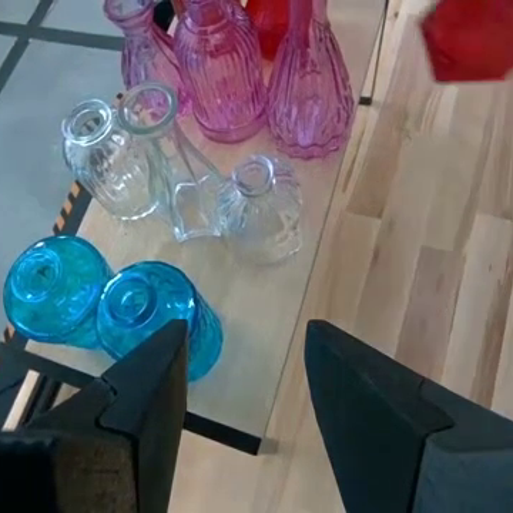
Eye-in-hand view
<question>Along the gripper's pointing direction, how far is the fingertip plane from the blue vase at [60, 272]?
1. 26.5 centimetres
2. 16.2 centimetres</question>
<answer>2.</answer>
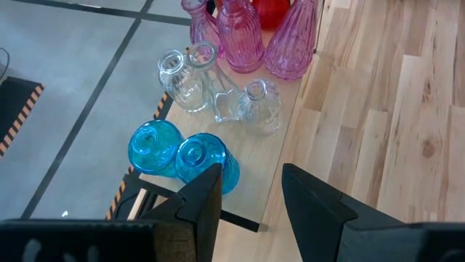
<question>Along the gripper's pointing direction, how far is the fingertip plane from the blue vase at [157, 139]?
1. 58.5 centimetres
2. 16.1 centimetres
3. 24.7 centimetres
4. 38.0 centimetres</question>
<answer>2.</answer>
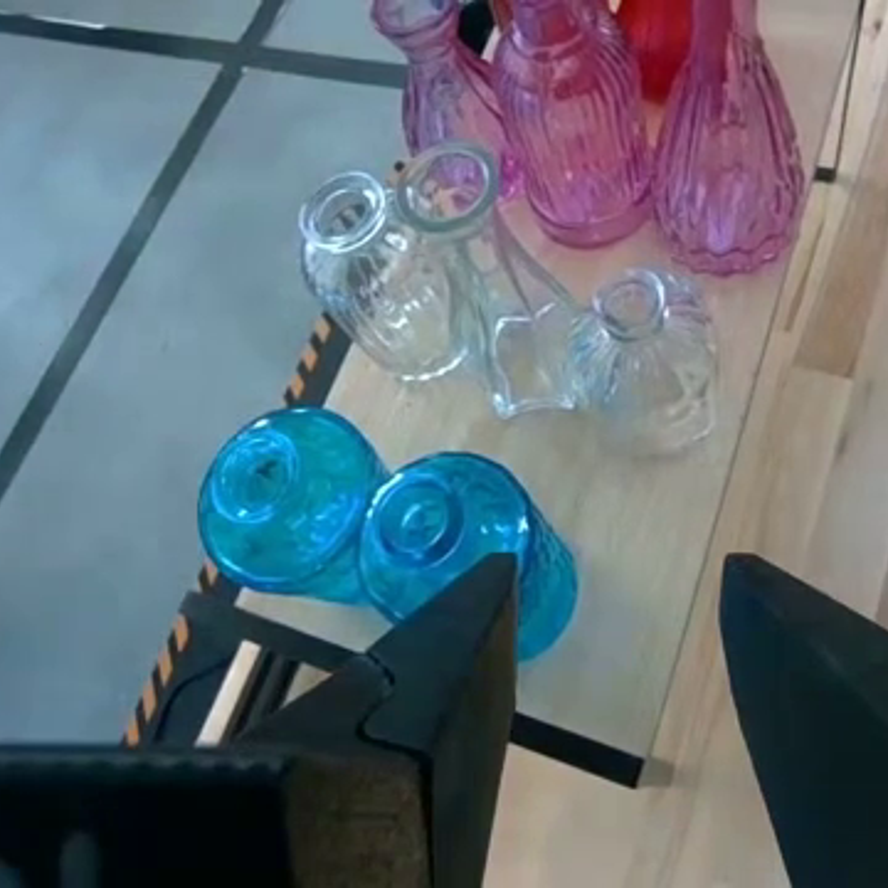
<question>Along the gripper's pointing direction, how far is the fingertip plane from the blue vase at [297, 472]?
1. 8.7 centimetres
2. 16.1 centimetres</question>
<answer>2.</answer>
